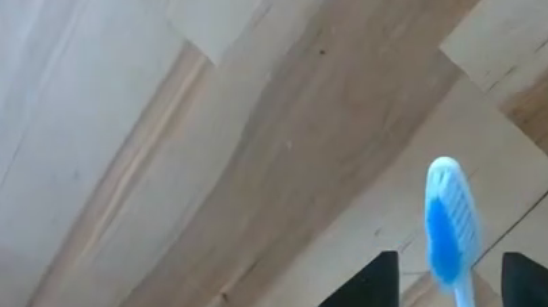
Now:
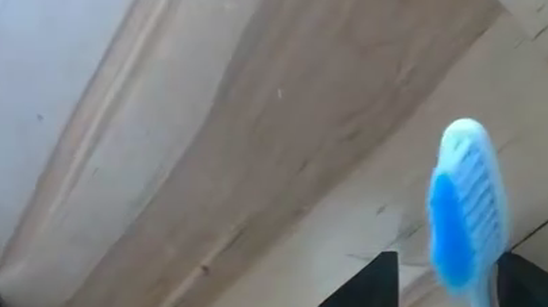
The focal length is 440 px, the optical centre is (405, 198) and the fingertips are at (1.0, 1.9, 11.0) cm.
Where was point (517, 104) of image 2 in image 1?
[478, 142]
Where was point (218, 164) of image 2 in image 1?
[238, 204]
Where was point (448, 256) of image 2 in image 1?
[442, 258]
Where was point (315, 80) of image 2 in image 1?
[319, 133]
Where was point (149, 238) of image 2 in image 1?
[174, 272]
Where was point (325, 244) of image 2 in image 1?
[331, 263]
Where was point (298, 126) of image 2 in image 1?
[305, 169]
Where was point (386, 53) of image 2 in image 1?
[374, 110]
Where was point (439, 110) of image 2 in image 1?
[420, 151]
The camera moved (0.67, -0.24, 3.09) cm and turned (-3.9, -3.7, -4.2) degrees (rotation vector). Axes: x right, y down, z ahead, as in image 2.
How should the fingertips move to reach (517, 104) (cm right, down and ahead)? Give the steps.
Same point in image 1: (478, 142)
Lens distortion: small
Without the rotation = (478, 142) rotated by (3.9, 3.7, 4.2) degrees = (514, 117)
Shift in y = 117 - 104 = 13 px
Pixels from centre = 117 - 198 = -81 px
Depth = (focal length · move down - pixels from centre · move ahead) / shift = (440 · (-0.24) - (-81) · 3.09) / 13 = (-105.6 - (-250.29)) / 13 = 144.69 / 13 = 11.1 cm
Right of the camera = (x - centre x) · depth / focal length = (517 - 405) · 11.1 / 440 = 2.8 cm
Down from the camera = (y - centre y) · depth / focal length = (104 - 198) · 11.1 / 440 = -2.4 cm
Offset = (right, down, depth) - fingertips = (2.8, -2.4, 11.1) - (1.0, 1.9, 11.0) = (1.8, -4.3, 0.1) cm
Would the fingertips close on that exact spot? no
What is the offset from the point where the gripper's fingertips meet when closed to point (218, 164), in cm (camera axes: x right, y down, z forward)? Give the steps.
Same point in image 1: (238, 204)
Lens distortion: small
Without the rotation = (238, 204) rotated by (3.9, 3.7, 4.2) degrees = (271, 163)
Shift in x = 271 - 218 = 53 px
Pixels from centre = 271 - 405 = -134 px
Depth = (focal length · move right - pixels from centre · move ahead) / shift = (440 · 0.67 - (-134) · 3.09) / 53 = (294.8 - (-414.06)) / 53 = 708.86 / 53 = 13.4 cm
Right of the camera = (x - centre x) · depth / focal length = (218 - 405) · 13.4 / 440 = -5.7 cm
Down from the camera = (y - centre y) · depth / focal length = (164 - 198) · 13.4 / 440 = -1.0 cm
Offset = (right, down, depth) - fingertips = (-5.7, -1.0, 13.4) - (1.0, 1.9, 11.0) = (-6.7, -2.9, 2.4) cm
Would the fingertips close on that exact spot? no
